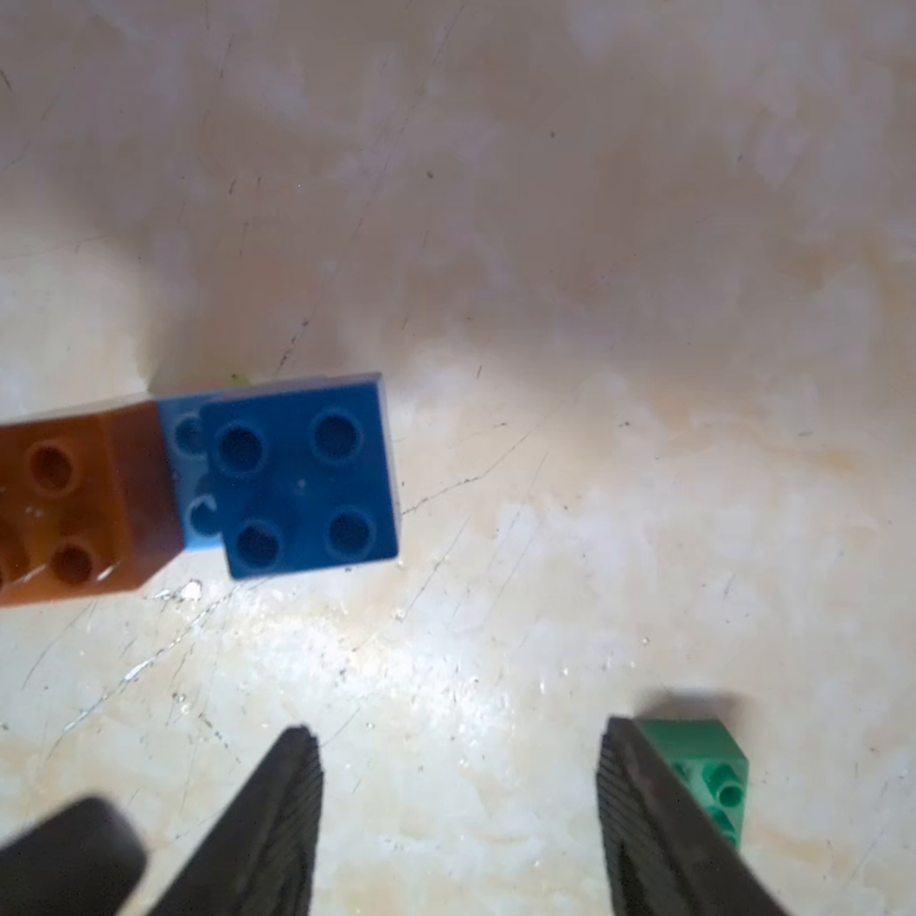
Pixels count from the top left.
Suppose the dark blue square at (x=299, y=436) and a cup placed at the exact middle of the image trade positions. Which way does the dark blue square travel, right or left?
right
For which would a laser rangefinder at the camera measure a longer light flight time: the lime green square brick at (x=697, y=746) or the dark blue square?
the lime green square brick
If every pixel's x is replaced by image width minus x, does the orange brick at (x=57, y=494) then sit to the right or left of the dark blue square?
right
Which sits closer to the frame's right border: the orange brick at (x=57, y=494) or the lime green square brick at (x=697, y=746)?
the lime green square brick
